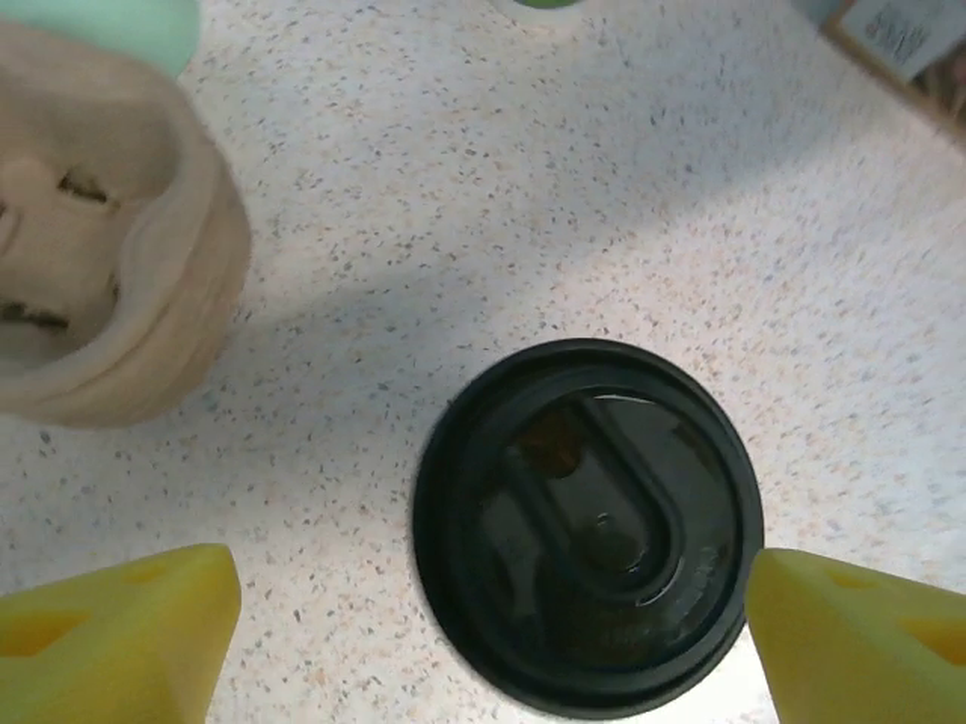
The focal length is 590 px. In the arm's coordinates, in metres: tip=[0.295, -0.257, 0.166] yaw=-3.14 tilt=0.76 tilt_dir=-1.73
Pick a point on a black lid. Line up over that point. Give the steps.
Black lid: pixel (589, 528)
Going straight down, the gripper lands at: (465, 562)
Gap right in the image ≈ 0.028 m
Gap up in the image ≈ 0.007 m
Image right, in the arm's axes = (cos(yaw), sin(yaw)) = (cos(-3.14), sin(-3.14)) = (-1.000, -0.002)
Image up, in the arm's axes = (-sin(yaw), cos(yaw)) = (0.002, -1.000)
Move = gap right × image right + gap up × image up = 0.028 × (-1.000, -0.002) + 0.007 × (0.002, -1.000) = (-0.028, -0.007) m
Goal = tip + move = (0.295, -0.257) + (-0.028, -0.007) = (0.267, -0.264) m
Distance to move = √((-0.028)² + (-0.007)²) = 0.029 m
Lined up already (within 0.02 m)? 0.029 ≥ 0.02, so no
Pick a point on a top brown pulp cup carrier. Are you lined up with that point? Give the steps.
Top brown pulp cup carrier: pixel (79, 361)
Going straight down, the gripper lands at: (465, 562)
Gap right in the image ≈ -0.099 m
Gap up in the image ≈ 0.047 m
Image right, in the arm's axes = (cos(yaw), sin(yaw)) = (cos(-3.14), sin(-3.14)) = (-1.000, -0.002)
Image up, in the arm's axes = (-sin(yaw), cos(yaw)) = (0.002, -1.000)
Move = gap right × image right + gap up × image up = -0.099 × (-1.000, -0.002) + 0.047 × (0.002, -1.000) = (0.099, -0.047) m
Goal = tip + move = (0.295, -0.257) + (0.099, -0.047) = (0.394, -0.304) m
Distance to move = √(0.099² + (-0.047)²) = 0.110 m
Lined up (within 0.02 m)? 0.110 ≥ 0.02, so no
